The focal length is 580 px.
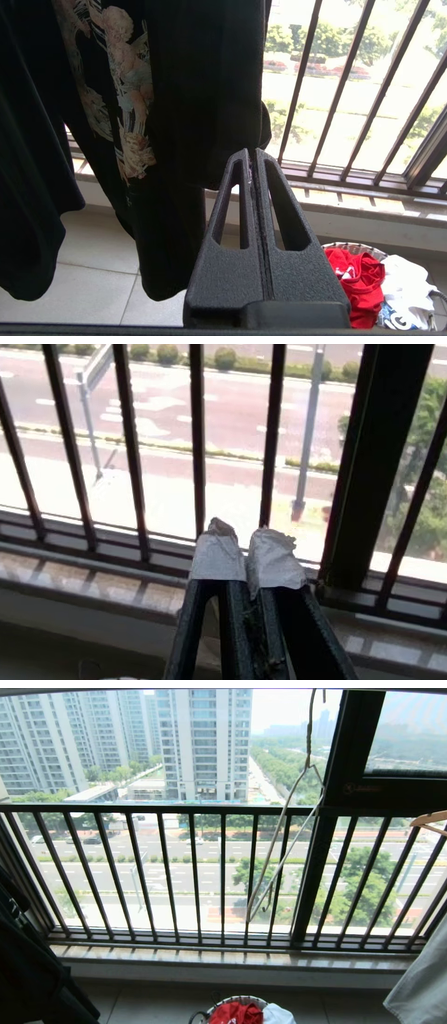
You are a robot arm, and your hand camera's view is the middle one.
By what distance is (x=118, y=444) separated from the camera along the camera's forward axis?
1097 millimetres

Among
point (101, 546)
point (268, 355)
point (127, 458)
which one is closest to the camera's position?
point (268, 355)

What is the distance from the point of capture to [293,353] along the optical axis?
2.939ft

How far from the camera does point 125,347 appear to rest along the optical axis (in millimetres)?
939

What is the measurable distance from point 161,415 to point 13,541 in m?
0.54

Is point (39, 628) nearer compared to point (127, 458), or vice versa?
point (127, 458)

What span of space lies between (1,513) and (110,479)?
346mm

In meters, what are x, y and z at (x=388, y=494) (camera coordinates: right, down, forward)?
(0.287, -0.028, 1.036)

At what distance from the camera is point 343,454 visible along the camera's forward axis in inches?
38.48

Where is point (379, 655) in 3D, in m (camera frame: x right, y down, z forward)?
(0.308, 0.285, 1.145)

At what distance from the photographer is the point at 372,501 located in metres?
1.04

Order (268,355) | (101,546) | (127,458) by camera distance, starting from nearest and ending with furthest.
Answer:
(268,355)
(127,458)
(101,546)

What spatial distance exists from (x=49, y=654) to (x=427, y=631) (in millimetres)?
913

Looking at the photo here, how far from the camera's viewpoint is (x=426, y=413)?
0.92 meters

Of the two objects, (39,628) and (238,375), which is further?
(39,628)

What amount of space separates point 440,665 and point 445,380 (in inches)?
22.12

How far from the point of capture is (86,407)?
105.1cm

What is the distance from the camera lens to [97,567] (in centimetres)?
129.6

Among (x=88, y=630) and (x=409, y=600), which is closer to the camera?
(x=409, y=600)

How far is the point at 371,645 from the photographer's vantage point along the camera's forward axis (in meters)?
1.16

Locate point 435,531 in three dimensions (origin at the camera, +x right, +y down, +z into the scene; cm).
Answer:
(38.6, 3.9, 107.9)

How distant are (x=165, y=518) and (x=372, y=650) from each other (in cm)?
49.9

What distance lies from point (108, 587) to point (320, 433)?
58.2 cm
